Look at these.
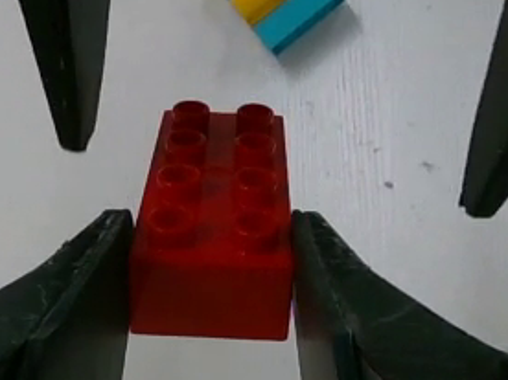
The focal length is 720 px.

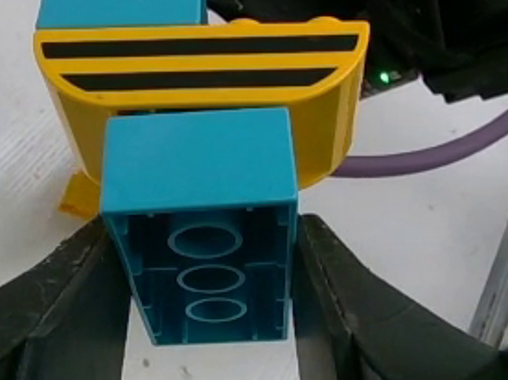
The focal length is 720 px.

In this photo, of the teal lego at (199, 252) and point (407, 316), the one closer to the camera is point (407, 316).
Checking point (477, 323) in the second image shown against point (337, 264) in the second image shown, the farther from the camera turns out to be point (477, 323) in the second image shown.
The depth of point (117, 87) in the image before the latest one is 0.541 m.
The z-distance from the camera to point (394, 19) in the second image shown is 0.288 m.
